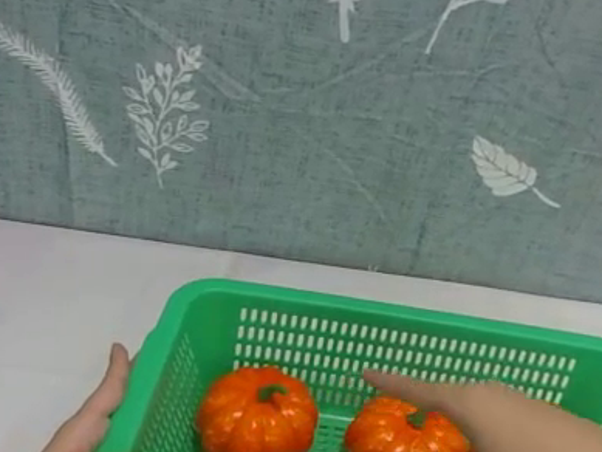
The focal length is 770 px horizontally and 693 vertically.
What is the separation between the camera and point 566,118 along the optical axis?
24.80 inches

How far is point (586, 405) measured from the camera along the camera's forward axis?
0.565 metres

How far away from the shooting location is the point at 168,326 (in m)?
0.514

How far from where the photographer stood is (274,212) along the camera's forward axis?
71.3 cm

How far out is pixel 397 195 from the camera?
69.1cm

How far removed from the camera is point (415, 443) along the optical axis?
516 mm

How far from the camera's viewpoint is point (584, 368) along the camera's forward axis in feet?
1.813

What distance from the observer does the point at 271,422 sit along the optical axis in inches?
20.16

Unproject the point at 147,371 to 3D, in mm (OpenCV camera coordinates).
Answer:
(-95, 100, 482)

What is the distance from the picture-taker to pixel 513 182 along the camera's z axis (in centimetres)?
67.4
